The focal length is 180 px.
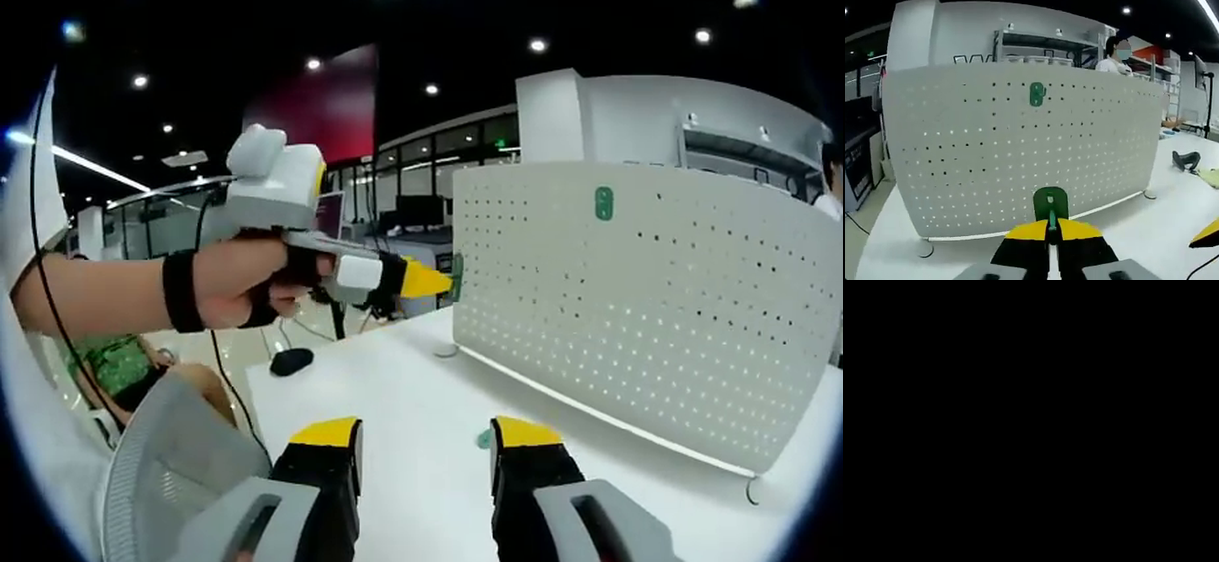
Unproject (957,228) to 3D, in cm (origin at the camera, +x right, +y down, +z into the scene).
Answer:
(-17.3, 20.1, 34.5)

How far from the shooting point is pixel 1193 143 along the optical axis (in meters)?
1.037

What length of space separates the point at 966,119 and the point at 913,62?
7.890 feet

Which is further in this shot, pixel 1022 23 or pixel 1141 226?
pixel 1022 23

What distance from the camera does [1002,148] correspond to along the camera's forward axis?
329 millimetres

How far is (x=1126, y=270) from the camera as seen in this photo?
0.147ft

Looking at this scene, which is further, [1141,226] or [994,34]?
[994,34]

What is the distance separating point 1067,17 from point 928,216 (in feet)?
11.268

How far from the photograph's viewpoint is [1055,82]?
0.324 meters

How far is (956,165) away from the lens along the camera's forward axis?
31.1 cm

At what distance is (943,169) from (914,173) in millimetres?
64

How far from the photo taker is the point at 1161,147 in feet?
3.230

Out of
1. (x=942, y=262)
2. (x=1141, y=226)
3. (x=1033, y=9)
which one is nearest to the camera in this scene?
(x=942, y=262)

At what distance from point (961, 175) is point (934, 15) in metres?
2.699

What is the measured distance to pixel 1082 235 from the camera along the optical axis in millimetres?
77

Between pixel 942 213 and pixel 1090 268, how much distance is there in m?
0.365

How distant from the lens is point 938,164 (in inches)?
11.76

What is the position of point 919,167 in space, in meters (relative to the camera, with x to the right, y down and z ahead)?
(-0.214, 0.052, 0.288)

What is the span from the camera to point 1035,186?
37.4 cm

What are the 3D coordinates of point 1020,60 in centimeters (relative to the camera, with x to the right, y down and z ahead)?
(-16.3, -98.3, 208.1)

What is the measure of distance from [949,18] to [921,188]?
9.304ft

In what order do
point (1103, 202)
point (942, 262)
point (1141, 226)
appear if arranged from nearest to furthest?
point (942, 262) < point (1141, 226) < point (1103, 202)

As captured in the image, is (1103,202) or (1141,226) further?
(1103,202)
